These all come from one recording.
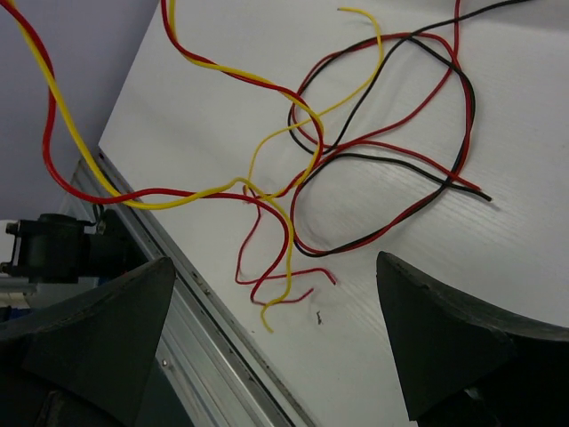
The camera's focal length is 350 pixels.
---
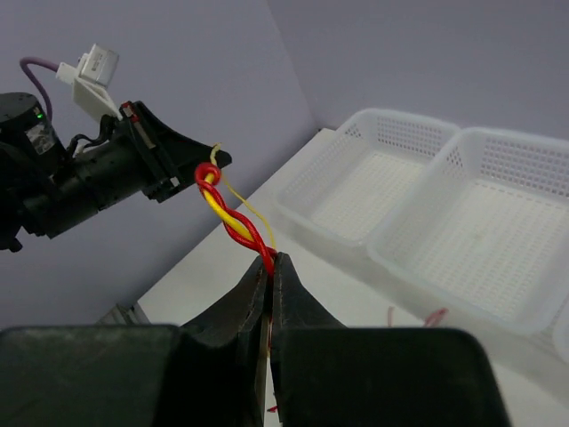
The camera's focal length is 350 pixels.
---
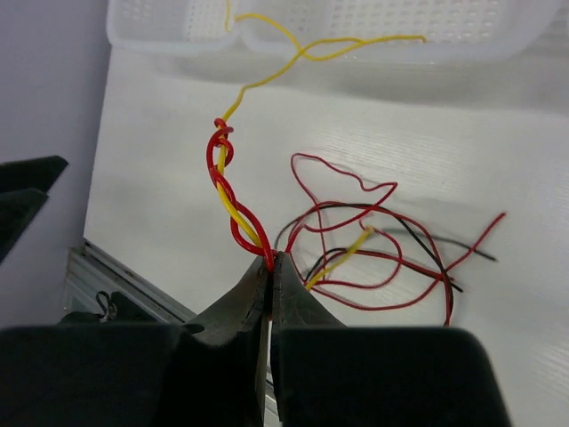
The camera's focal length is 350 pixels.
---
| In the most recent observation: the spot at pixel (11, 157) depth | 62.7 cm |
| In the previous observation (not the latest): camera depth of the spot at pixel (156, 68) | 73.2 cm |
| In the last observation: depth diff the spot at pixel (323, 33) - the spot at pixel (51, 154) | -26.7 cm |
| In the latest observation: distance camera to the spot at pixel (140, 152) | 61.3 cm |
